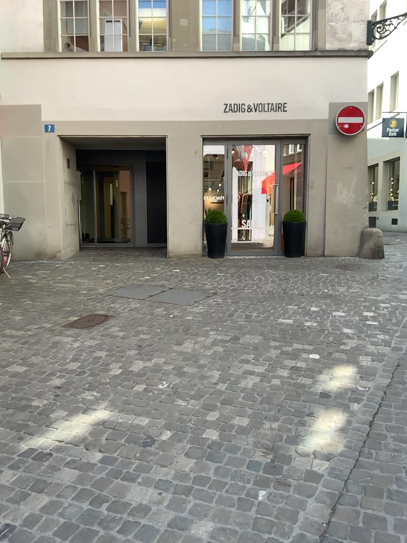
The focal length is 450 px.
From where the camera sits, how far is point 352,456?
233 cm

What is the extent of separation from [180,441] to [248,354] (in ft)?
4.54

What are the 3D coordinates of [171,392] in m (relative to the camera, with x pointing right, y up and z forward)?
(-0.22, -0.84, 3.09)

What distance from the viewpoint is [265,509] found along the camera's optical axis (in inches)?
77.4

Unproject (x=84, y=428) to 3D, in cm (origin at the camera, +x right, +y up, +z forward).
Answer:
(-70, -93, 265)

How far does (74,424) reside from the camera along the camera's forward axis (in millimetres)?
2703

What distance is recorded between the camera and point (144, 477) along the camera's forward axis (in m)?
2.20

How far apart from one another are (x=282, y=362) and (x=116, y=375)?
129cm

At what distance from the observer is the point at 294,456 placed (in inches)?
92.1

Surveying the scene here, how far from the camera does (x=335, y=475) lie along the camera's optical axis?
2.18 m

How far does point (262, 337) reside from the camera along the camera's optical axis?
4.18 metres

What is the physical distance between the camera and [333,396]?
300 cm

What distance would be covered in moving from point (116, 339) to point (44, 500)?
2.17m

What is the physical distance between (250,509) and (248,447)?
0.47 meters

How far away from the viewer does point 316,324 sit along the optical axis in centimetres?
451

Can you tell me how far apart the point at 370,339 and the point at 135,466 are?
258 centimetres

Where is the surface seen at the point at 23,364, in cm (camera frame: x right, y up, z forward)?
(-146, -76, 363)
